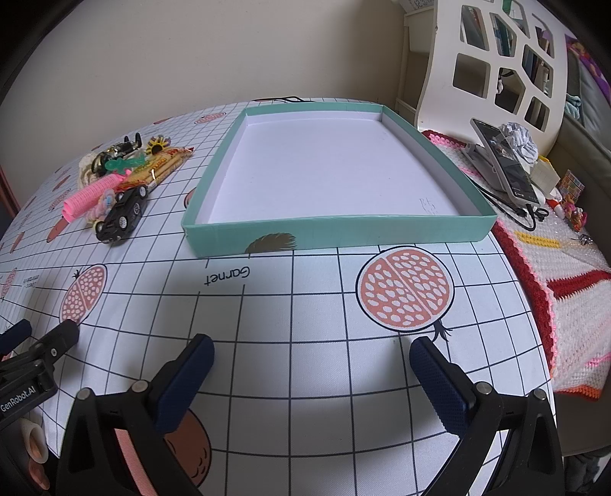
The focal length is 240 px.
> is the surface at (222,234) closer than 20 centimeters to the camera
Yes.
> How far is the surface at (147,179) from me, looking through this camera, in centimetres? Digits only.
19.7
> distance camera the surface at (485,173)
Give it in centimetres. Digits only.
26.5
> How much farther from the viewer is the surface at (272,76) than the surface at (214,449), in centimetres? Digits only.
37.7
> Which is the more faraway one, the surface at (252,378) or the surface at (505,256)?
surface at (505,256)
